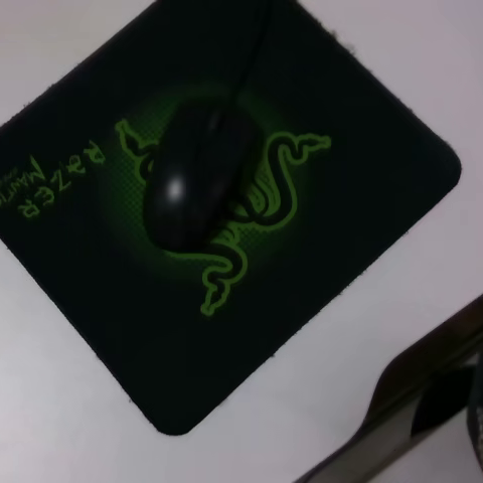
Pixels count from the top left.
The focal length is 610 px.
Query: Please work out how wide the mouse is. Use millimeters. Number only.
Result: 58
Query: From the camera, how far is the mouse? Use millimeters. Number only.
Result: 400
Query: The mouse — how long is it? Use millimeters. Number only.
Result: 110
